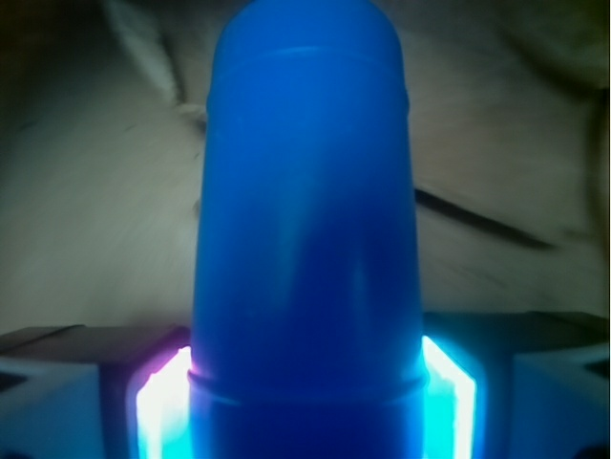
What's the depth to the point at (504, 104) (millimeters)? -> 98 mm.
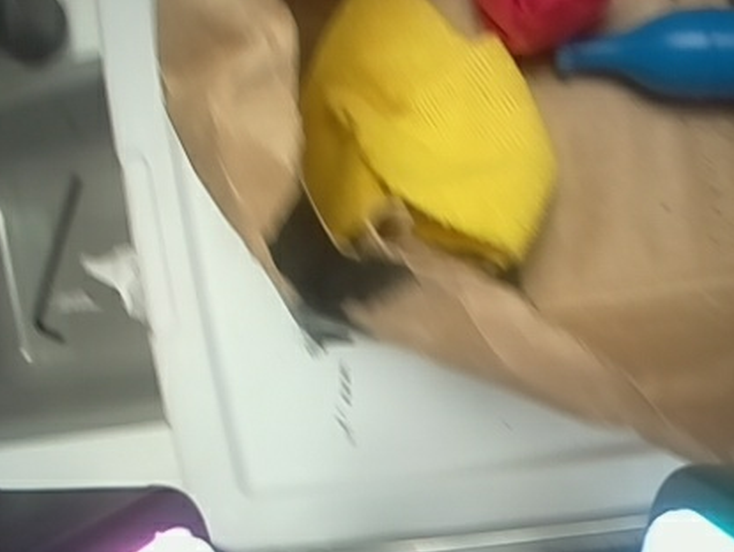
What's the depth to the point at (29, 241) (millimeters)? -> 377 mm.
